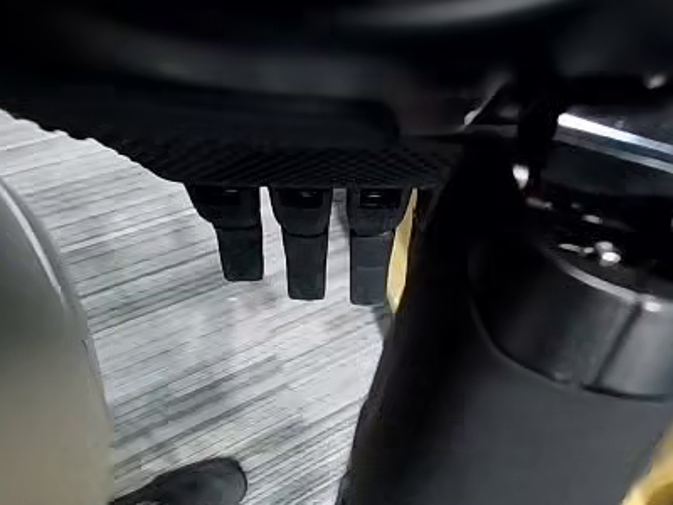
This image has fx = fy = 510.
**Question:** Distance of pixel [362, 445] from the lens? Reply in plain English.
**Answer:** The image puts pixel [362, 445] at a depth of 7 cm.

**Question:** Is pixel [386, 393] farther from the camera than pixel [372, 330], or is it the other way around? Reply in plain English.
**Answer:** Seen from the camera, of pixel [386, 393] and pixel [372, 330] the further one is pixel [372, 330].

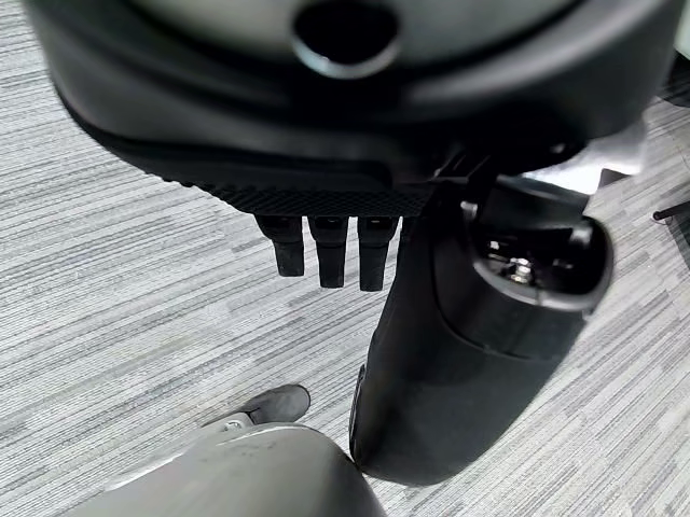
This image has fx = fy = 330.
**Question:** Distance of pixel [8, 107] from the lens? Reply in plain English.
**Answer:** The image puts pixel [8, 107] at a depth of 50 cm.

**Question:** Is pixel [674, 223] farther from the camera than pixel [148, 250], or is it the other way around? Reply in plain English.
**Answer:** Seen from the camera, of pixel [674, 223] and pixel [148, 250] the further one is pixel [674, 223].

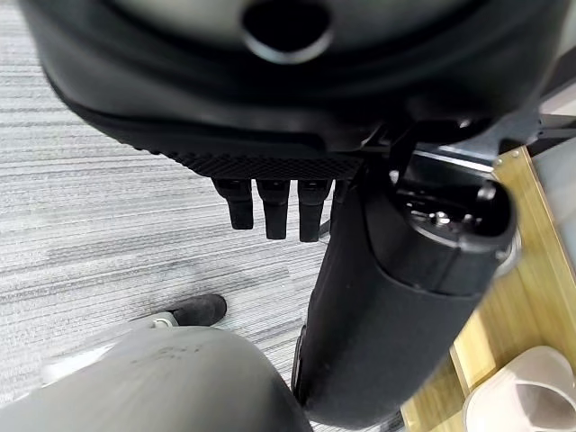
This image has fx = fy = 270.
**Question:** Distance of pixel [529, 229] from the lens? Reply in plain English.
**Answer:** The image puts pixel [529, 229] at a depth of 48 cm.

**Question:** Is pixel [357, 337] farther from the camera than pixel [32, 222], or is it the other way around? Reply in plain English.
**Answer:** Seen from the camera, of pixel [357, 337] and pixel [32, 222] the further one is pixel [32, 222].

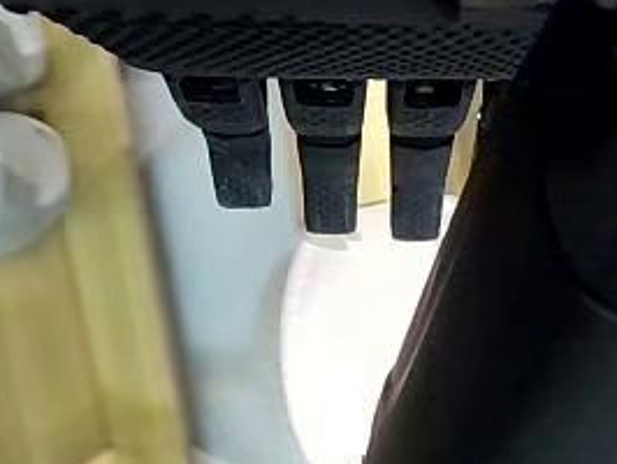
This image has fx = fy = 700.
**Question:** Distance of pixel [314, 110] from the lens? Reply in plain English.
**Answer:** The image puts pixel [314, 110] at a depth of 15 cm.

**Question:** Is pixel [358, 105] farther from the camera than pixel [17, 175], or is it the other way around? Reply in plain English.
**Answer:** Seen from the camera, of pixel [358, 105] and pixel [17, 175] the further one is pixel [17, 175].

